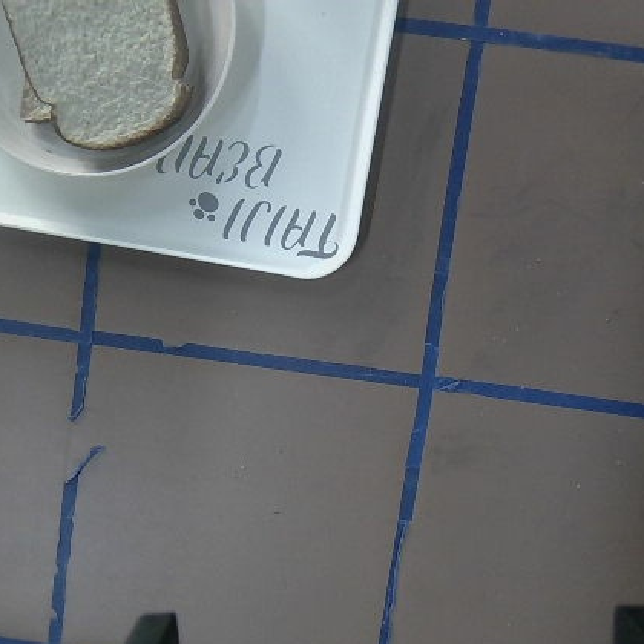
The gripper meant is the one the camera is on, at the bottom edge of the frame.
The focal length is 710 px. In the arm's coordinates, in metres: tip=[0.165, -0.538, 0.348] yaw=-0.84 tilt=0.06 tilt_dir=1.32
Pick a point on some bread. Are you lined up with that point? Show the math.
Bread: at (106, 62)
Spot straight below the gripper: (375, 429)
Error right in the image: about -0.172 m
Error up in the image: about 0.251 m
Image right, in the arm's axes = (cos(yaw), sin(yaw)) = (cos(-0.84), sin(-0.84)) = (0.667, -0.745)
Image up, in the arm's axes = (-sin(yaw), cos(yaw)) = (0.745, 0.667)
Move = error right * image right + error up * image up = -0.172 * (0.667, -0.745) + 0.251 * (0.745, 0.667) = (0.072, 0.296) m
Target = tip + move = (0.165, -0.538) + (0.072, 0.296) = (0.237, -0.242) m
Distance to move = sqrt(0.072^2 + 0.296^2) = 0.305 m
Lined up (within 0.02 m)? 0.305 >= 0.02, so no
